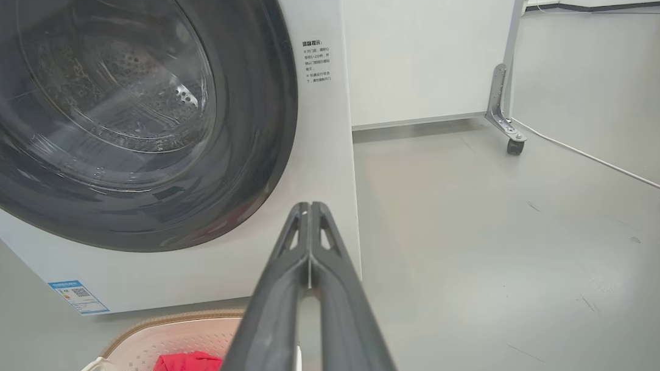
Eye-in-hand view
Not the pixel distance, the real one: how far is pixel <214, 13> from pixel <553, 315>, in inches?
26.5 inches.
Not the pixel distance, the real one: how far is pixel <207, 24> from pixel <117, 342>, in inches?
17.9 inches.
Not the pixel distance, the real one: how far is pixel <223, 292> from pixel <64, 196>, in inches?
12.0 inches.
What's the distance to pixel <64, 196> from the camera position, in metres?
0.420 metres.
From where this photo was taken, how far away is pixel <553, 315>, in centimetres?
50.2 centimetres.
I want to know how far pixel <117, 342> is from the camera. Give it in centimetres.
41.8 centimetres.
